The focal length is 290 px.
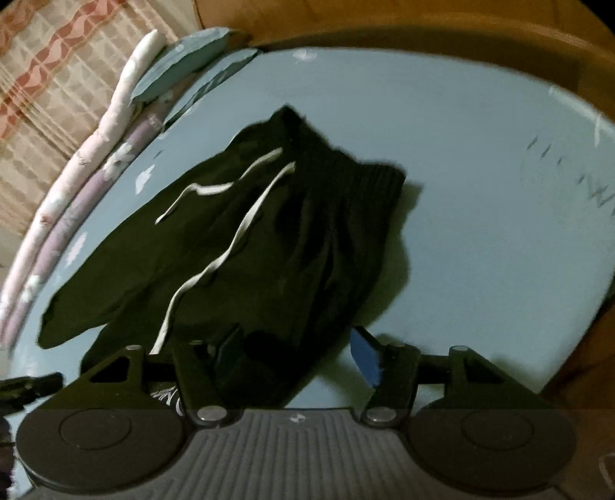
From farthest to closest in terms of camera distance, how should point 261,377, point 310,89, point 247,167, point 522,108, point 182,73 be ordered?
point 182,73 → point 310,89 → point 247,167 → point 522,108 → point 261,377

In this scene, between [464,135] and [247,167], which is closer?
[464,135]

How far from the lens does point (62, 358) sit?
1.407 ft

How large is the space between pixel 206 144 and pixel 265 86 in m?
0.194

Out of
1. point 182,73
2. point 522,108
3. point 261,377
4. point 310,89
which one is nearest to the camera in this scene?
point 261,377

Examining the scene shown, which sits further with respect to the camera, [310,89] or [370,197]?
[310,89]

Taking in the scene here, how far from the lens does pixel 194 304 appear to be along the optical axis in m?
0.257

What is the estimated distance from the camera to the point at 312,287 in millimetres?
172

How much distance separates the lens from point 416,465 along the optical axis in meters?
0.040

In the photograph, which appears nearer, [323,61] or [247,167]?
[247,167]

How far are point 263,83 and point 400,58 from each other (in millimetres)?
336

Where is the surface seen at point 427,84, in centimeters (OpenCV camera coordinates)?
(15.7, -22.3, 27.6)

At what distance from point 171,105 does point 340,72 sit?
0.736 meters

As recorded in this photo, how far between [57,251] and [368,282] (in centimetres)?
127.8

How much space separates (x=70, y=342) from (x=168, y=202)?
0.360 metres

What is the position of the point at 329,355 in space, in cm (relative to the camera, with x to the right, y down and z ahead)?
(1.8, 5.5, 17.0)

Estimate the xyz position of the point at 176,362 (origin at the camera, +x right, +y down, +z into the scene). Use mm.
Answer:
(-40, 32, 84)

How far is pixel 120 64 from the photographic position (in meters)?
1.524

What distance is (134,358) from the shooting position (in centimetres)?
8.0

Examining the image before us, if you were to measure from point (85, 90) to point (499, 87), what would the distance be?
2.626 m

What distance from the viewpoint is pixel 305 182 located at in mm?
236

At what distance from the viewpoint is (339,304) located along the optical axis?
16.9cm

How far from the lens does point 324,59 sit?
1.553 feet
